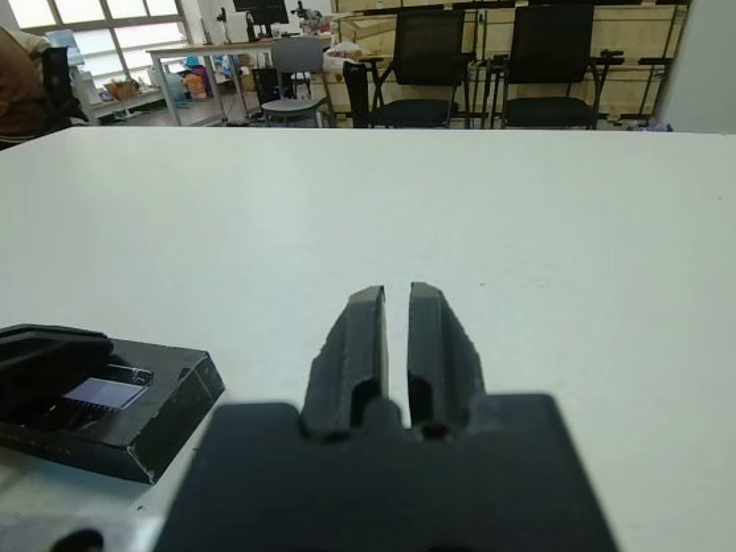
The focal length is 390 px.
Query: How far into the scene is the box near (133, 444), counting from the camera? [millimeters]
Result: 154 millimeters
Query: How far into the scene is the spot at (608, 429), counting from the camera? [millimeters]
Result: 158 millimeters
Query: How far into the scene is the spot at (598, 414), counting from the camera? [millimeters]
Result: 165 millimeters
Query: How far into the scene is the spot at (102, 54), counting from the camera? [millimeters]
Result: 3739 millimeters
